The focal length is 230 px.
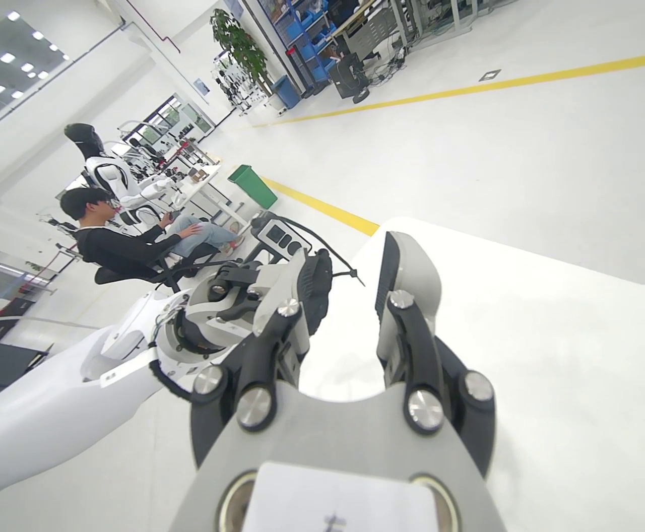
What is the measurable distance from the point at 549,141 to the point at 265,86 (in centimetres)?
527.7

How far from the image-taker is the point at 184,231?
1895 mm

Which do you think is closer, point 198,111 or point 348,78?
point 348,78

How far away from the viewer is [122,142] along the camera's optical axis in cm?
450.1

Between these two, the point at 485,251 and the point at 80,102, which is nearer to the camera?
the point at 485,251

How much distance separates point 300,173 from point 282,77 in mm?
3210

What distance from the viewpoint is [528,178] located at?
1146mm

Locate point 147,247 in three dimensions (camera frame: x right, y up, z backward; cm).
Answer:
(-144.4, 1.2, -167.4)

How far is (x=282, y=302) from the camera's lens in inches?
3.43

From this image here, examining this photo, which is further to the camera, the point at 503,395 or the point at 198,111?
the point at 198,111

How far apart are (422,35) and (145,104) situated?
5608mm

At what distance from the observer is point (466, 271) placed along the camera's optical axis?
362mm

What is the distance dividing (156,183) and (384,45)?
4.076 metres

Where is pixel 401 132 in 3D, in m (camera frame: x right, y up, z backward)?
(0.544, 1.061, -2.051)

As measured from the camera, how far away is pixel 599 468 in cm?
20.1

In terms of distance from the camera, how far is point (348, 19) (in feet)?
9.876

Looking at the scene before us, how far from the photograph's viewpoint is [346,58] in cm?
302.5

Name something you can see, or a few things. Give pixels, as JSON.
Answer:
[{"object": "black zip tie", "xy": [350, 272]}]
